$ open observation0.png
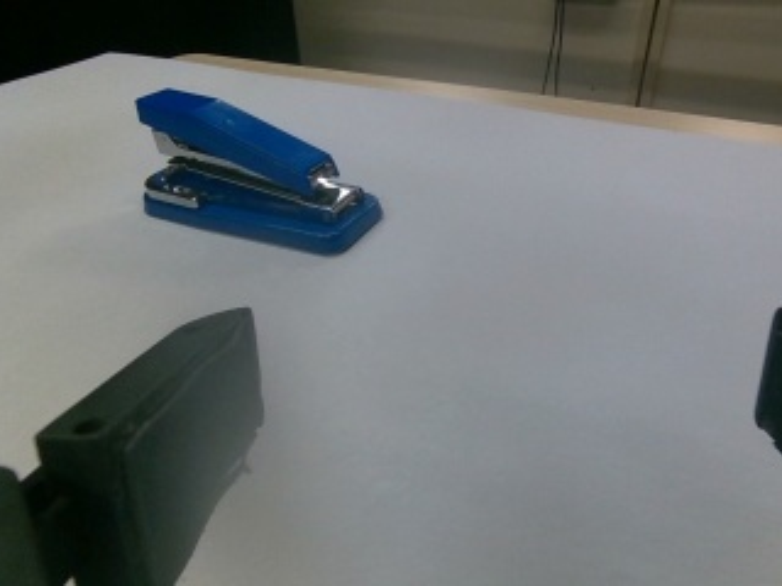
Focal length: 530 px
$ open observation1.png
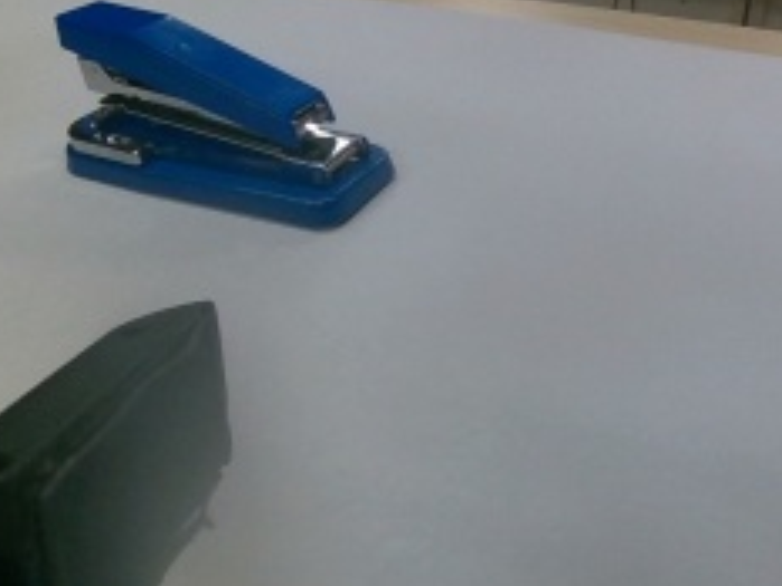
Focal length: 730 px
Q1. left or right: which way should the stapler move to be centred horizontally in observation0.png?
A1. right

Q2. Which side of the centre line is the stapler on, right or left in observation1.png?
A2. left

